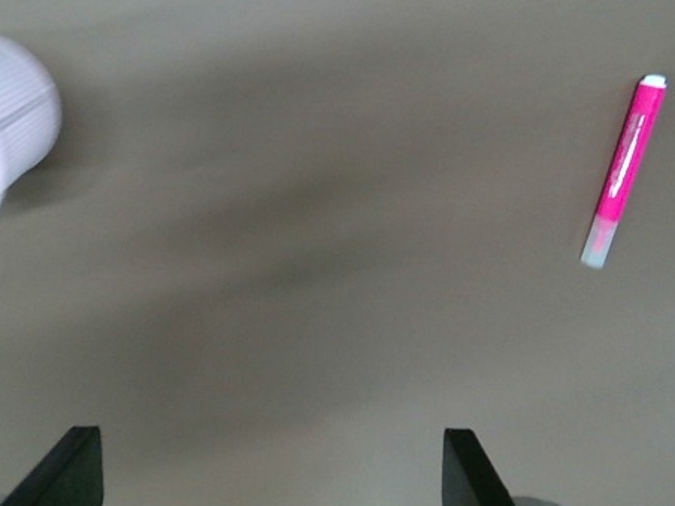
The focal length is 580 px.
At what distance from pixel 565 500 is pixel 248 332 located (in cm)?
33.6

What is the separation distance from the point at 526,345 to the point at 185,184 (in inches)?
10.94

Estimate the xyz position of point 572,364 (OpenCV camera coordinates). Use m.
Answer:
(0.183, 0.087, 0.463)

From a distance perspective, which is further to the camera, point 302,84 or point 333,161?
point 333,161

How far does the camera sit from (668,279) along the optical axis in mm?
441

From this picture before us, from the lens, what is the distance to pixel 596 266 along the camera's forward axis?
42.5 centimetres

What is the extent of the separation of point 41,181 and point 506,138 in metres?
0.289

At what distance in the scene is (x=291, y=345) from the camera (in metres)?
0.415

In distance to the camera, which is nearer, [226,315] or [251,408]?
[226,315]

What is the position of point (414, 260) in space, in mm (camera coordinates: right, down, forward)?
(52, 5, 399)

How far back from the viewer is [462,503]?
0.134m

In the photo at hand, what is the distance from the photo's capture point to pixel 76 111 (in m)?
0.321

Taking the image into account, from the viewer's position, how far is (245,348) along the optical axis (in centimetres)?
41.0

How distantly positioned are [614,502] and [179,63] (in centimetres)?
52.5

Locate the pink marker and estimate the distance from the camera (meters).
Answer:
(623,170), 0.383 meters

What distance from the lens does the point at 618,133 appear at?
0.382 m

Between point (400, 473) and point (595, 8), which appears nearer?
point (595, 8)

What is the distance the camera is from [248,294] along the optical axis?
0.391 metres
